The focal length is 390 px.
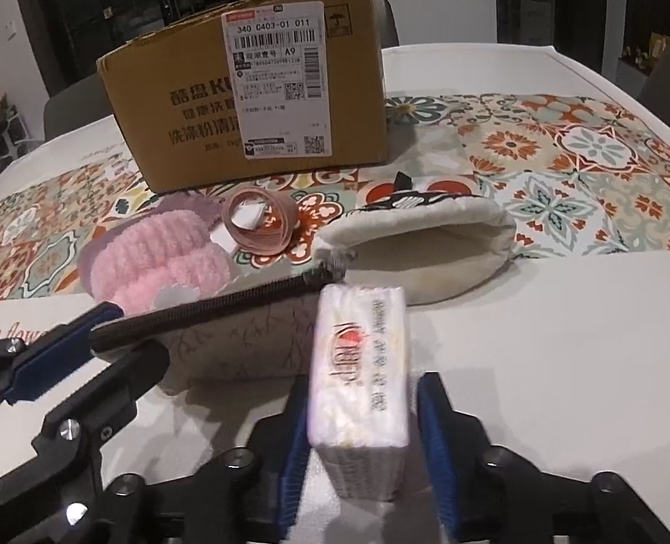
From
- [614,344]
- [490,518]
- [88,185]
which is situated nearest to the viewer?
[490,518]

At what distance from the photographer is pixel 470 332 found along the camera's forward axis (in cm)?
18.1

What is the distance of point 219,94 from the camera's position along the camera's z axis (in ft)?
0.884

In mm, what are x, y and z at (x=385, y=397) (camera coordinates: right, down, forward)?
(12, 31, 91)

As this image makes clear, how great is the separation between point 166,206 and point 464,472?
0.970 ft

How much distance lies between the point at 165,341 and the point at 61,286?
23.9 cm

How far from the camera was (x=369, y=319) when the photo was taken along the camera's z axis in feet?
0.353

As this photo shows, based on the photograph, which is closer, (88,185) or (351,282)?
(351,282)

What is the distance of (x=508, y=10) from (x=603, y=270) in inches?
144.38

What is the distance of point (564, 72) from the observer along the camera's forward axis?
45.6 cm

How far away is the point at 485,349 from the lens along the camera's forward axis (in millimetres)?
173

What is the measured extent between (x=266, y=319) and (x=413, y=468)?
8.4cm

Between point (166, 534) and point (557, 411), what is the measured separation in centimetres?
15.6

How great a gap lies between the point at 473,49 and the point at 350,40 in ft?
1.548

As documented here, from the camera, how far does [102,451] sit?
0.165 meters

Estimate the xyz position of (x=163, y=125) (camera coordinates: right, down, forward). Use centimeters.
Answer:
(-14.8, -12.5, 29.0)

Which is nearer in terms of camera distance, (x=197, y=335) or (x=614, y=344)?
(x=197, y=335)

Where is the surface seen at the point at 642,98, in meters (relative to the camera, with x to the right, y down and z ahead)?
(0.465, -0.276, 0.409)

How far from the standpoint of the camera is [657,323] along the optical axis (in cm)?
15.6

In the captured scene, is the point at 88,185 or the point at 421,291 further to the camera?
the point at 88,185

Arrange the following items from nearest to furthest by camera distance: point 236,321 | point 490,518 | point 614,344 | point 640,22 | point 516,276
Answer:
point 490,518, point 236,321, point 614,344, point 516,276, point 640,22

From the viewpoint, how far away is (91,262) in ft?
0.740

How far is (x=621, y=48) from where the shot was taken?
5.384 feet
